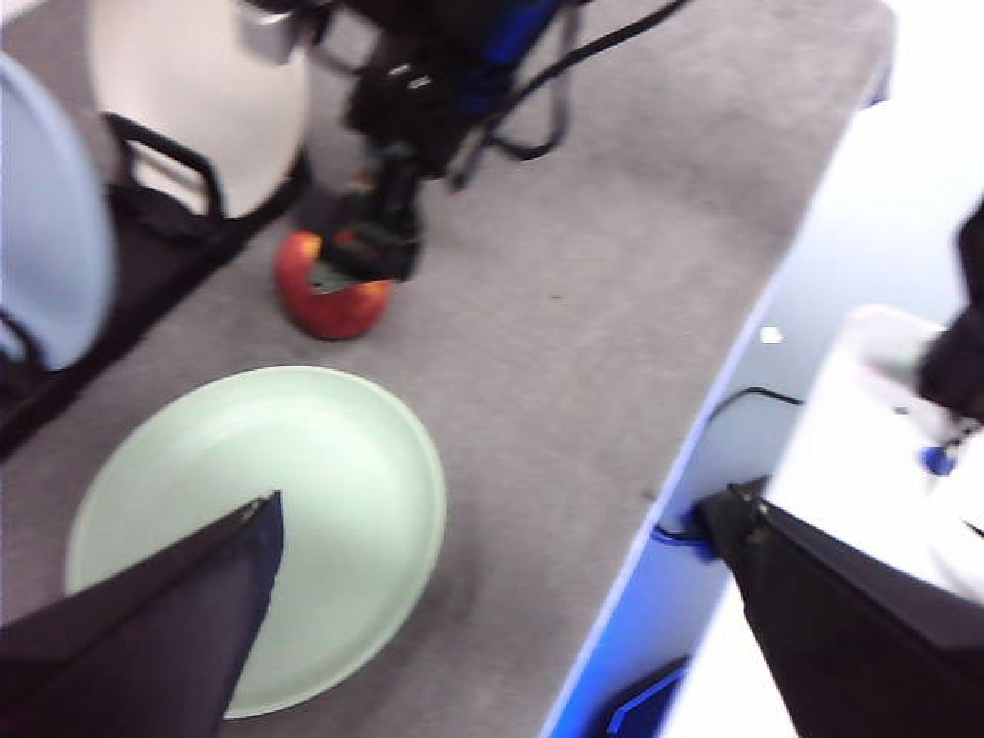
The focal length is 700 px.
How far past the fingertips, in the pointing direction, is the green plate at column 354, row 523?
9.4 in

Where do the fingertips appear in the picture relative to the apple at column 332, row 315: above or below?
Below

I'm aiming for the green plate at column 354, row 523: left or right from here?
Left

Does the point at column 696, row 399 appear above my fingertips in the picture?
Yes

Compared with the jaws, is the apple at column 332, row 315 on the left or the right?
Left

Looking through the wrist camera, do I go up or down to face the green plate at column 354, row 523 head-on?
Down

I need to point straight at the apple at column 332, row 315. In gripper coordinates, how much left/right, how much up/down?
Left by 4.4 in; down by 2.2 in

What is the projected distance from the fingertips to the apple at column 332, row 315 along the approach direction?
12.8 in

